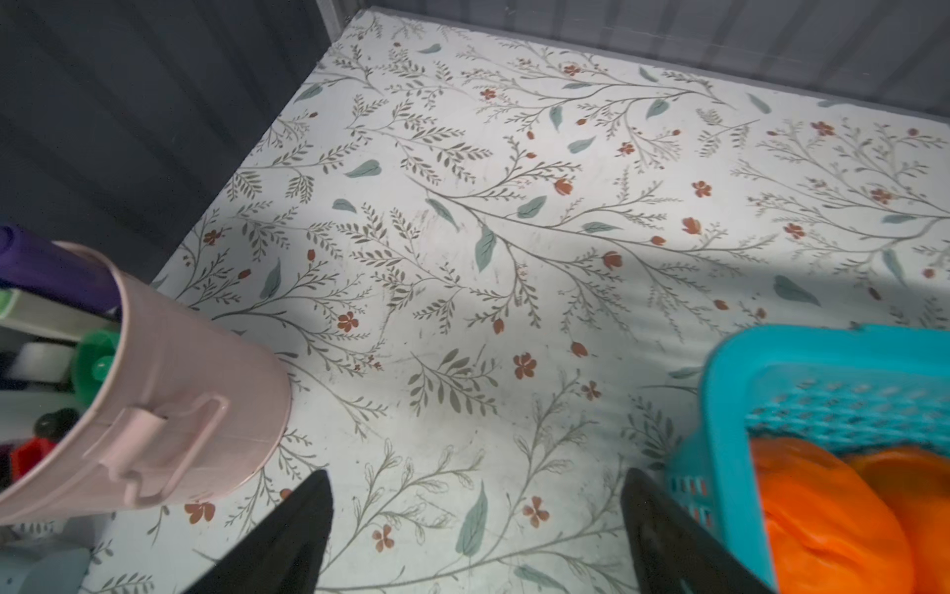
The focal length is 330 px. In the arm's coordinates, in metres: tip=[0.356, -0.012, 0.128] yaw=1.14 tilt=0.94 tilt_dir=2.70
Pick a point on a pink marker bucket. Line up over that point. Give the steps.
Pink marker bucket: pixel (196, 370)
Where the gripper would land: (472, 482)
Offset right in the image ≈ -0.119 m
Offset up in the image ≈ 0.040 m
Image right, in the arm's axes = (cos(yaw), sin(yaw)) = (cos(1.14), sin(1.14)) = (0.418, 0.909)
Image up, in the arm's axes = (-sin(yaw), cos(yaw)) = (-0.909, 0.418)
Move = offset right × image right + offset up × image up = -0.119 × (0.418, 0.909) + 0.040 × (-0.909, 0.418) = (-0.086, -0.091) m
New position = tip + move = (0.356, -0.012) + (-0.086, -0.091) = (0.270, -0.103) m
Distance to move = √((-0.086)² + (-0.091)²) = 0.125 m
Lined up already (within 0.02 m)? 0.125 ≥ 0.02, so no
